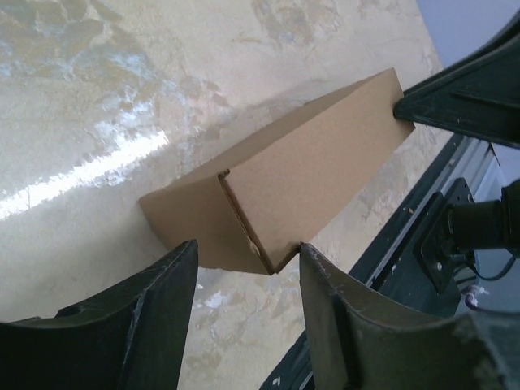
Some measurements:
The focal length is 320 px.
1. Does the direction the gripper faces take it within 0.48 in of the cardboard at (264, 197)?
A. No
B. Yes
A
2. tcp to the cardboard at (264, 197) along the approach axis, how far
0.011 m
